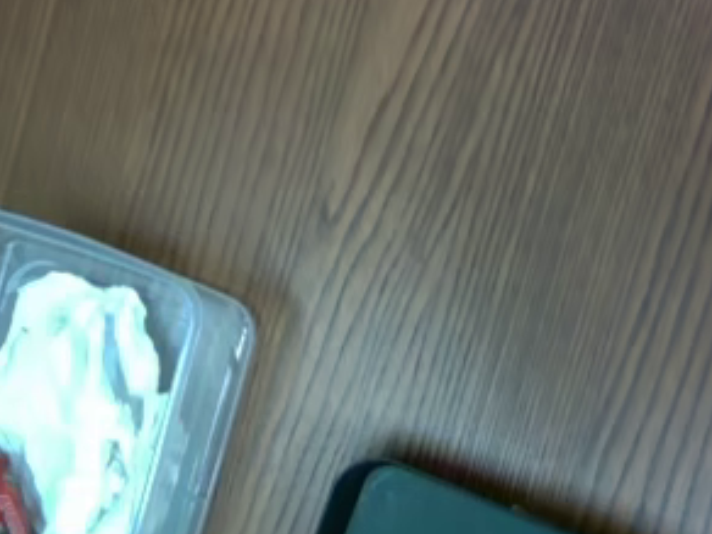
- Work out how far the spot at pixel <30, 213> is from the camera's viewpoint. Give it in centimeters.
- That's 47.3 cm.
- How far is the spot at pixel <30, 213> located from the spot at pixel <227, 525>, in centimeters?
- ~22.7 cm
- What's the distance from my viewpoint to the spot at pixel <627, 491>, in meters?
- The spot at pixel <627, 491> sits about 0.404 m away.
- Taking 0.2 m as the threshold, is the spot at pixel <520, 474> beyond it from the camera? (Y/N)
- Y
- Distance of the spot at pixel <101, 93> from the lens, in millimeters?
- Depth: 470 mm.
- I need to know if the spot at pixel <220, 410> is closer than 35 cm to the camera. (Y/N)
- N
